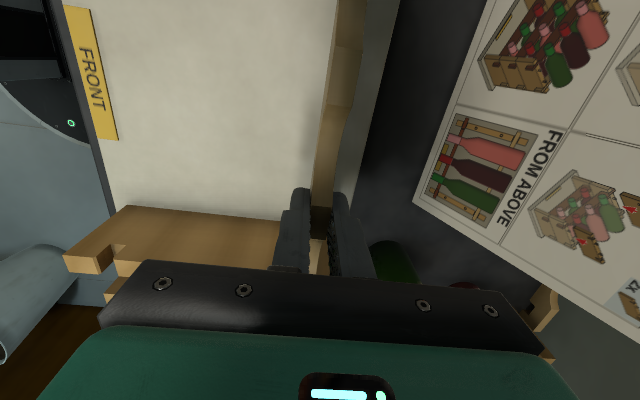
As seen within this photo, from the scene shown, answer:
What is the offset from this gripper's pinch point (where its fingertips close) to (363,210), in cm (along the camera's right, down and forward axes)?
(5.3, 1.0, 14.0)

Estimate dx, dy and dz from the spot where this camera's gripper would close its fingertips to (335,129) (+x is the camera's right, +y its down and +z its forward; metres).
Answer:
(0.009, -0.038, -0.032)

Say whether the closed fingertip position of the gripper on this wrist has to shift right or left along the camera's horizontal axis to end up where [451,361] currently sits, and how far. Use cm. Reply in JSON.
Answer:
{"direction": "right", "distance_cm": 3.2}

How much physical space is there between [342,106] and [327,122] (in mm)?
15

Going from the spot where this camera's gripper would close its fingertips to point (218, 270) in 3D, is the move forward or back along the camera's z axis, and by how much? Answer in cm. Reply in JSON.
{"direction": "back", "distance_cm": 9.1}

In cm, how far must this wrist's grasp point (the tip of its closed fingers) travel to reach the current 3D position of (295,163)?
9.9

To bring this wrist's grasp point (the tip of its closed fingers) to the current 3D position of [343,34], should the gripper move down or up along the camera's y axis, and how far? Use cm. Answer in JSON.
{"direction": "up", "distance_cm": 7.1}

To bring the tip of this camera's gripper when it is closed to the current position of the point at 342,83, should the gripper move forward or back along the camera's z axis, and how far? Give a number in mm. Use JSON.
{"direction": "back", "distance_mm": 54}

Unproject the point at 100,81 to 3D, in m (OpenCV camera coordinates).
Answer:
(-0.182, -0.098, 0.213)

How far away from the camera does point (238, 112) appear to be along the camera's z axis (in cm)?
22.9

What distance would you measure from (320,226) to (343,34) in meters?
0.093

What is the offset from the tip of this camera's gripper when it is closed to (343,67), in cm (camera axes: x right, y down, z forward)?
(1.1, -5.8, -5.7)

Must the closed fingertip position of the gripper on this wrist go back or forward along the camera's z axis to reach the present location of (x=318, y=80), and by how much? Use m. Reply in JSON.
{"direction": "forward", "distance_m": 0.054}

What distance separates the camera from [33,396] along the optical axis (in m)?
1.066

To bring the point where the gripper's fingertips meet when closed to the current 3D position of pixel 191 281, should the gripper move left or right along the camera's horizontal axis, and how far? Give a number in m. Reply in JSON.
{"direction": "left", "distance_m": 0.033}

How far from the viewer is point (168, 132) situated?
23.6cm

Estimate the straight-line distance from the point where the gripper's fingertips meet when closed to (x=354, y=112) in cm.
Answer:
11.0

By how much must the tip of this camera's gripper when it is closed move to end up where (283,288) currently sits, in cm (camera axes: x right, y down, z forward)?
(-0.9, 2.2, -9.4)

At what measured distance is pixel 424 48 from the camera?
227 mm

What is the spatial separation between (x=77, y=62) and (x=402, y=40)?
0.935 feet
